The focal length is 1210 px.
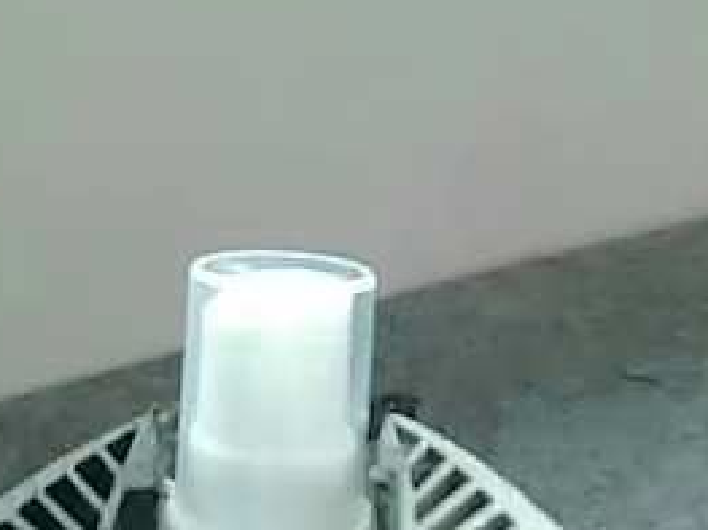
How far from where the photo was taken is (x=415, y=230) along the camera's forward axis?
594mm

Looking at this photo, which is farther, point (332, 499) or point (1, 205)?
point (1, 205)

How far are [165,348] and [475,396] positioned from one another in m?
0.141

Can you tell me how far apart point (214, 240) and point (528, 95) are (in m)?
0.168

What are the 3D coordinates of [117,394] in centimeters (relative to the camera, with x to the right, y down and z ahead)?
(-10.3, 5.7, 52.4)

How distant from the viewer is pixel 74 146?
0.463 m

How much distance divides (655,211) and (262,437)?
59.6 cm

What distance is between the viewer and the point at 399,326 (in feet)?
1.937

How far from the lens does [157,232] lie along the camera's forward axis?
50.9cm

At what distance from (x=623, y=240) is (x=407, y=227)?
15.0 centimetres

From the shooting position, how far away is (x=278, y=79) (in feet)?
1.638

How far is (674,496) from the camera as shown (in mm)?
519

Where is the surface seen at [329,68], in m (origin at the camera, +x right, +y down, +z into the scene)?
(-0.010, -0.082, 0.510)

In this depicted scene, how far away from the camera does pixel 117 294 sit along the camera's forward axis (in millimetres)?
515

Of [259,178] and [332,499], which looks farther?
[259,178]

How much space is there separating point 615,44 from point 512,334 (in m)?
0.146

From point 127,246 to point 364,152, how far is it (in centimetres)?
11.6

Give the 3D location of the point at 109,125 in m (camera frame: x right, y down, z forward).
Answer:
(-0.095, -0.055, 0.467)

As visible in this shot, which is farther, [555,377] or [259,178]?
[555,377]

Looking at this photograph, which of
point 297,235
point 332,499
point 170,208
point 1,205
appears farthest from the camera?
point 297,235

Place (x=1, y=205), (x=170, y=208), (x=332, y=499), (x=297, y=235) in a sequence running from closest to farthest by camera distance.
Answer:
(x=332, y=499)
(x=1, y=205)
(x=170, y=208)
(x=297, y=235)

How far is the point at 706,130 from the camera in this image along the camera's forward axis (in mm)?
670

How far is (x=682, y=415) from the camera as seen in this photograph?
563mm
